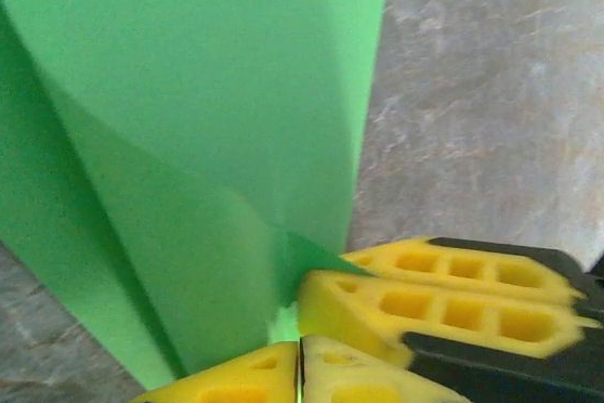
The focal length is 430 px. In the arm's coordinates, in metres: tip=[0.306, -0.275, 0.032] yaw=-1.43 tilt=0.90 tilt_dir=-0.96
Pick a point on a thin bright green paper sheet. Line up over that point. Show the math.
Thin bright green paper sheet: pixel (166, 92)
Going straight down, the gripper lands at: (255, 341)
Offset right in the image ≈ -0.020 m
Offset up in the image ≈ 0.057 m
Image right, in the arm's axes = (cos(yaw), sin(yaw)) = (cos(-1.43), sin(-1.43)) = (0.140, -0.990)
Image up, in the arm's axes = (-sin(yaw), cos(yaw)) = (0.990, 0.140)
Move = offset right × image right + offset up × image up = -0.020 × (0.140, -0.990) + 0.057 × (0.990, 0.140) = (0.054, 0.028) m
Goal = tip + move = (0.306, -0.275) + (0.054, 0.028) = (0.360, -0.247) m
Length of the move = √(0.054² + 0.028²) = 0.061 m
Already lined up (within 0.02 m)? 0.061 ≥ 0.02, so no
